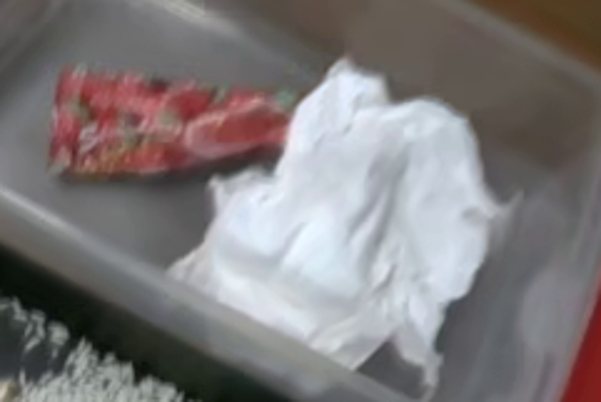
- In the wrist camera image, does the crumpled white tissue need to be moved right or left to be at the red wrapper?
- left
- Quick one: in the image, is the crumpled white tissue down or up from the red wrapper?
- down
